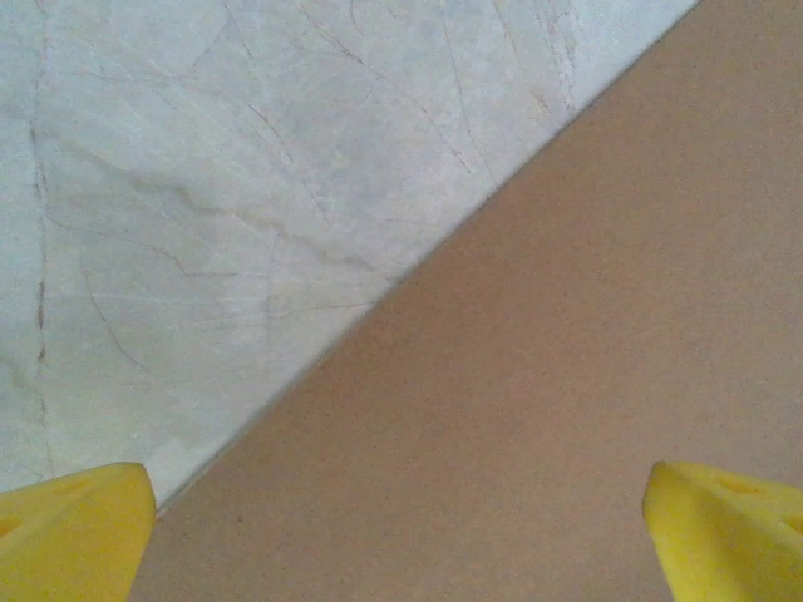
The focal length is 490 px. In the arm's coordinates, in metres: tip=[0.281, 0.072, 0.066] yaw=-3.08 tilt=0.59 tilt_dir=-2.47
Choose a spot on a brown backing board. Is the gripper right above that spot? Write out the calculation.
Brown backing board: pixel (604, 326)
Going straight down, the gripper lands at: (313, 413)
Offset right in the picture: about 0.109 m
Offset up in the picture: about 0.014 m
Picture right, in the arm's axes = (cos(yaw), sin(yaw)) = (cos(-3.08), sin(-3.08)) = (-0.998, -0.062)
Picture up, in the arm's axes = (-sin(yaw), cos(yaw)) = (0.062, -0.998)
Move = offset right * picture right + offset up * picture up = 0.109 * (-0.998, -0.062) + 0.014 * (0.062, -0.998) = (-0.108, -0.021) m
New position = tip + move = (0.281, 0.072) + (-0.108, -0.021) = (0.173, 0.051) m
Distance to move = sqrt((-0.108)^2 + (-0.021)^2) = 0.110 m
Lined up (within 0.02 m)? 0.110 >= 0.02, so no
